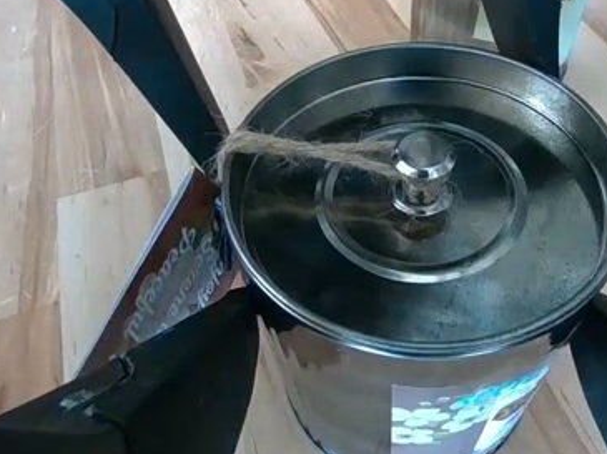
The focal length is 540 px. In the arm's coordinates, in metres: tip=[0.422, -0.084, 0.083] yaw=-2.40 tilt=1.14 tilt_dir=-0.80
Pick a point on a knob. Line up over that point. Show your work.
Knob: pixel (416, 170)
Where the gripper would land: (417, 326)
Error right in the image ≈ -0.001 m
Error up in the image ≈ 0.013 m
Image right, in the arm's axes = (cos(yaw), sin(yaw)) = (cos(-2.40), sin(-2.40)) = (-0.737, -0.675)
Image up, in the arm's axes = (-sin(yaw), cos(yaw)) = (0.675, -0.737)
Move = error right * image right + error up * image up = -0.001 * (-0.737, -0.675) + 0.013 * (0.675, -0.737) = (0.010, -0.009) m
Goal = tip + move = (0.422, -0.084) + (0.010, -0.009) = (0.432, -0.093) m
Length of the move = sqrt(0.010^2 + (-0.009)^2) = 0.013 m
Lined up before moving (within 0.02 m)? 0.013 < 0.02, so yes
